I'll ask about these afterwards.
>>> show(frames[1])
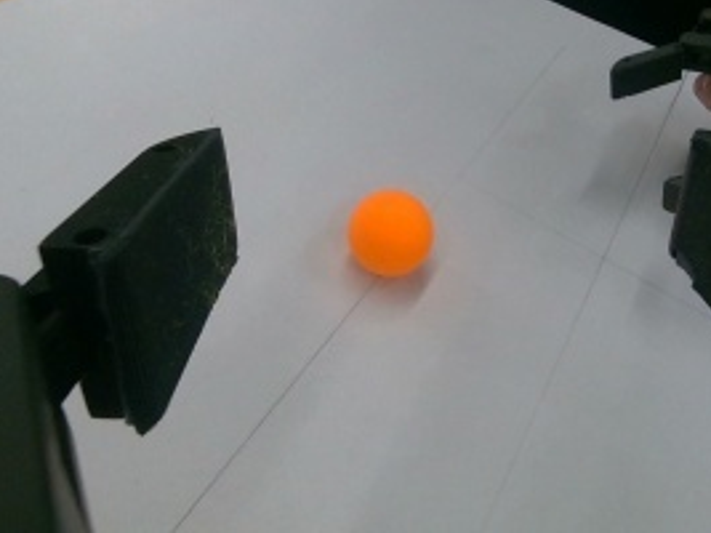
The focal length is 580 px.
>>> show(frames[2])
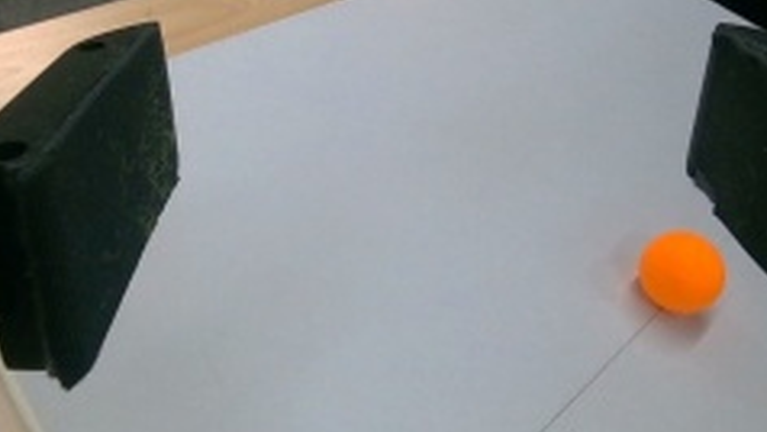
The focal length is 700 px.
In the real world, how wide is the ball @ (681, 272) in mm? 41 mm
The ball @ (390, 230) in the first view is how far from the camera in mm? 255 mm
